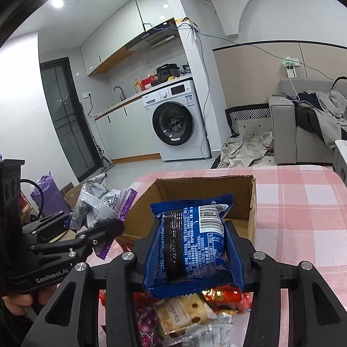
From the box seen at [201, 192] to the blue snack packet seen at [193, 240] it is 0.22 m.
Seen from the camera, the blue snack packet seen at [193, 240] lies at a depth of 0.10 m.
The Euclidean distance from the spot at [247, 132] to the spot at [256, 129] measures 0.15 m.
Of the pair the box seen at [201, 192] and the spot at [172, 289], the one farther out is the box seen at [201, 192].
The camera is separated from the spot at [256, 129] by 2.26 m.
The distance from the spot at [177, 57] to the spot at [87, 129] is 1.96 m.
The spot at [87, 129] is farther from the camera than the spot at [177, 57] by 0.62 m.
